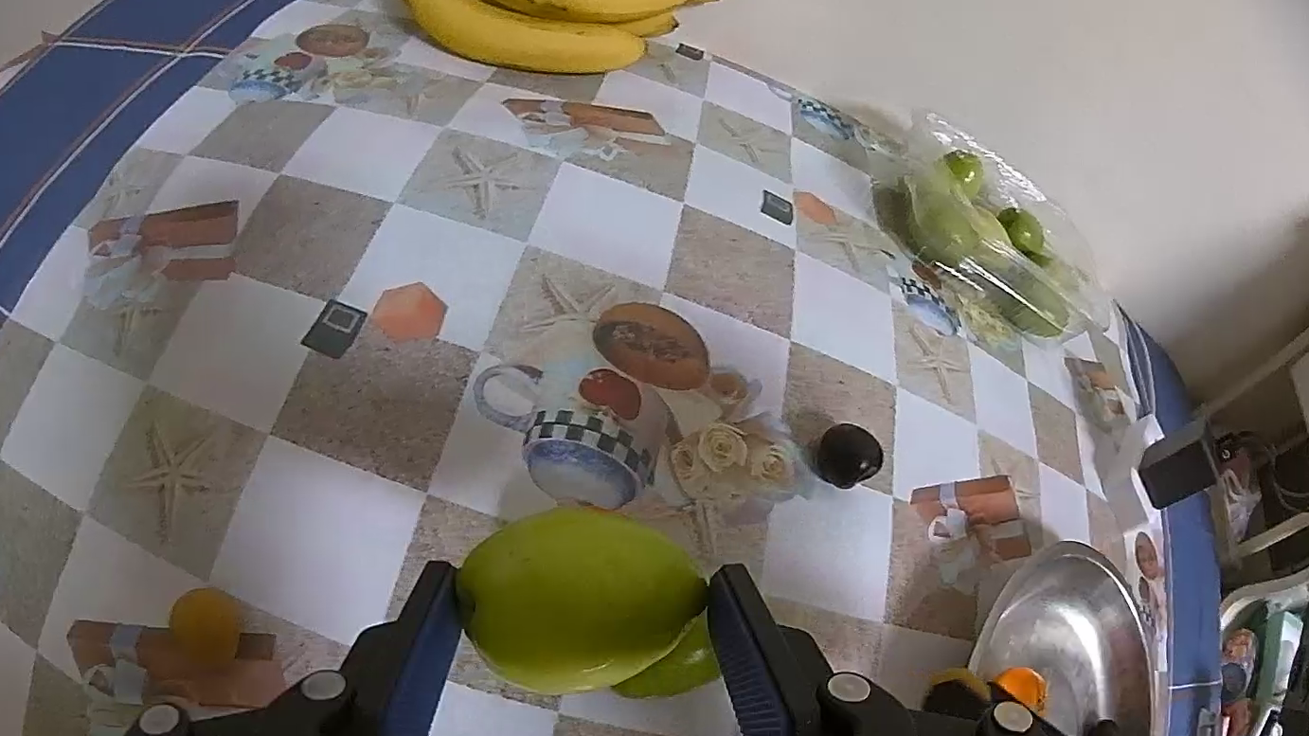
Operator: From the camera's view, which way should the large green pear-shaped fruit located at (x=570, y=598) not be slid if it is meant to get closer to the small yellow fruit located at (x=202, y=619) sideways: right or left?
Robot: Right.
Operator: Would a gripper moving from the small yellow fruit located at (x=202, y=619) to the large green pear-shaped fruit located at (x=570, y=598) need to go rightward in the frame?
Robot: Yes.
